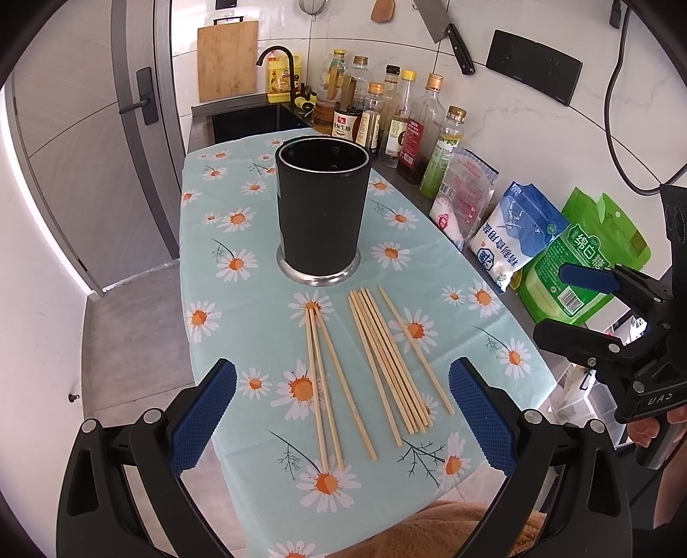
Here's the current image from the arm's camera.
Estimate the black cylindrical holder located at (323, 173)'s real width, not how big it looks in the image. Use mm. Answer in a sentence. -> Width-wise, the black cylindrical holder located at (323, 173) comes in at 97mm.
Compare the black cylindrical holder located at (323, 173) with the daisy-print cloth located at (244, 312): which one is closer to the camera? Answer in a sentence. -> Between the black cylindrical holder located at (323, 173) and the daisy-print cloth located at (244, 312), the one that comes first in depth is the black cylindrical holder.
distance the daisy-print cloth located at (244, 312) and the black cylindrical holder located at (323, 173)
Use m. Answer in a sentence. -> Measured in 3D, the distance from the daisy-print cloth located at (244, 312) to the black cylindrical holder located at (323, 173) is 0.192m.
